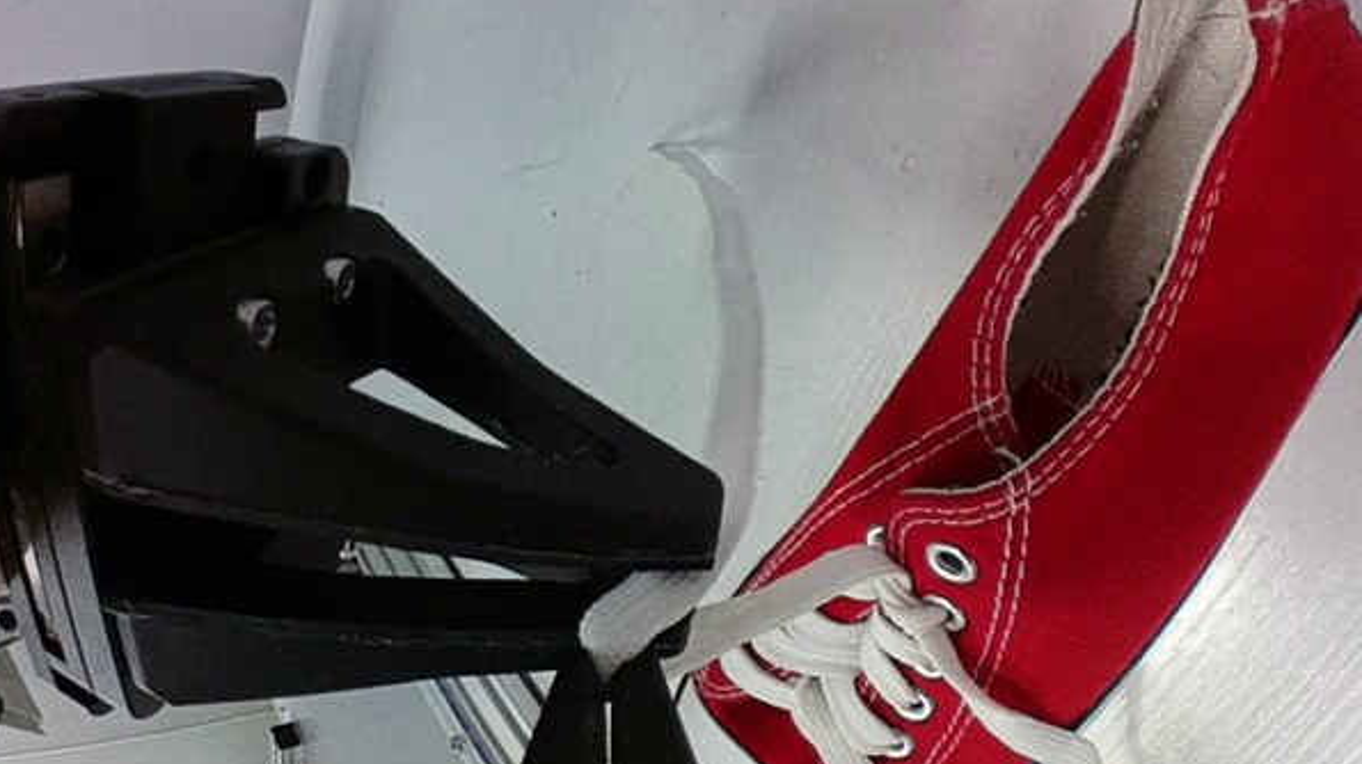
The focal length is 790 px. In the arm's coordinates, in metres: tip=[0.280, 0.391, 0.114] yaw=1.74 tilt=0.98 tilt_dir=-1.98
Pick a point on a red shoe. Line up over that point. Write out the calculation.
Red shoe: pixel (1054, 472)
Where the gripper would land: (843, 570)
Gap right in the picture ≈ 0.033 m
Gap up in the picture ≈ 0.021 m
Picture right, in the arm's axes = (cos(yaw), sin(yaw)) = (cos(1.74), sin(1.74)) = (-0.168, 0.986)
Picture up, in the arm's axes = (-sin(yaw), cos(yaw)) = (-0.986, -0.168)
Move = gap right × picture right + gap up × picture up = 0.033 × (-0.168, 0.986) + 0.021 × (-0.986, -0.168) = (-0.026, 0.029) m
Target = tip + move = (0.280, 0.391) + (-0.026, 0.029) = (0.254, 0.420) m
Length of the move = √((-0.026)² + 0.029²) = 0.039 m
Lined up before the move (within 0.02 m)? 0.039 ≥ 0.02, so no
